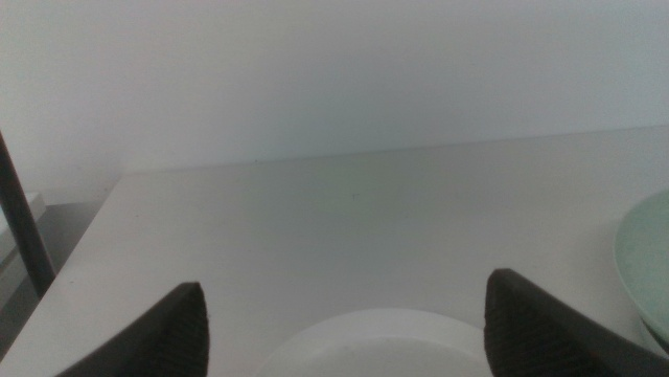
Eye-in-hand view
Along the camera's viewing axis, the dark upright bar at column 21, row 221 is 40.9 cm out.
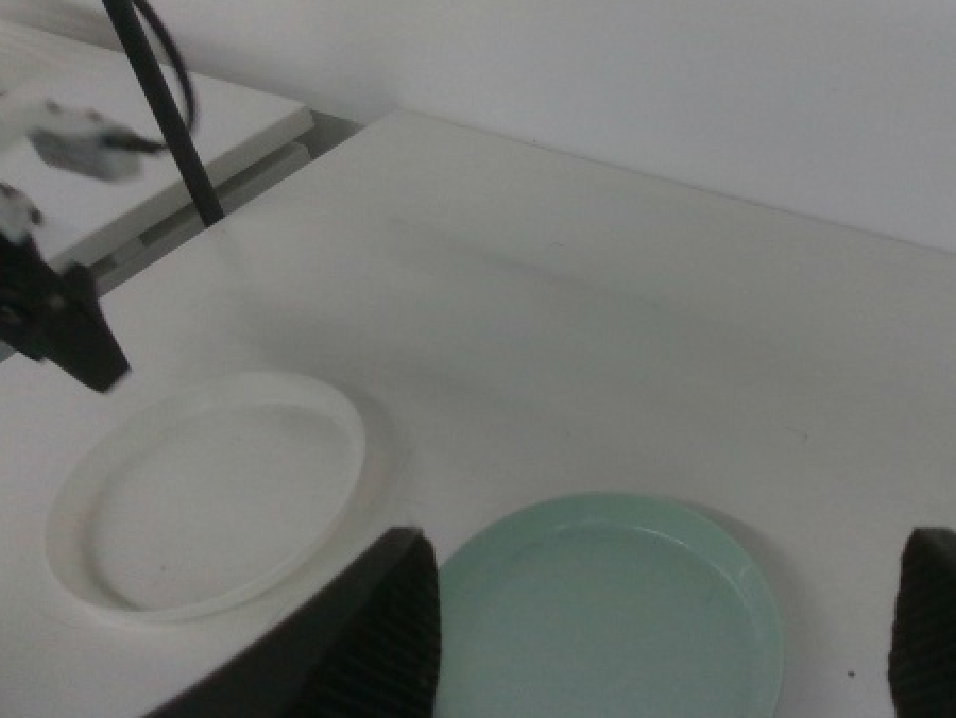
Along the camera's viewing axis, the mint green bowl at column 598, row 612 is 49.5 cm out.
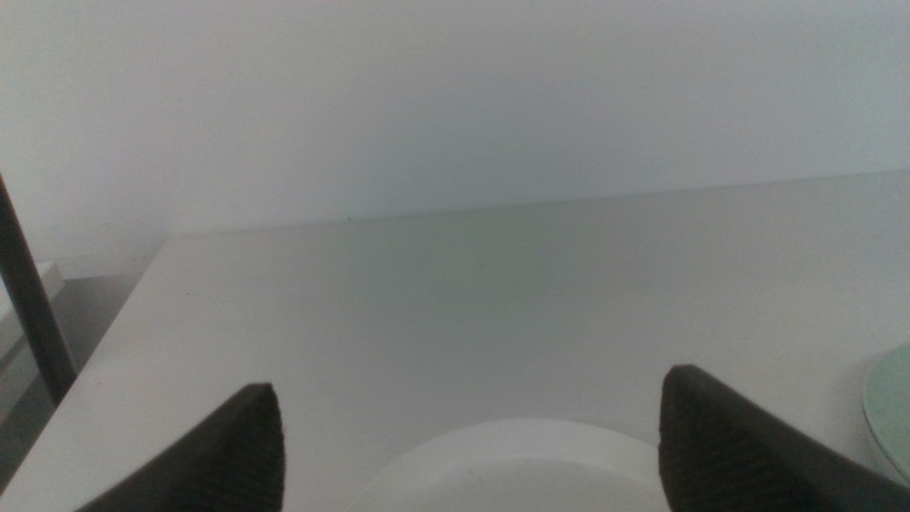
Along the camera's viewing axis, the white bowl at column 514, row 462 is 34.7 cm out.
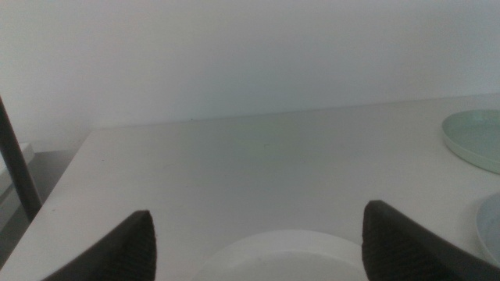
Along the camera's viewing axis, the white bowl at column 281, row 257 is 34.3 cm out.
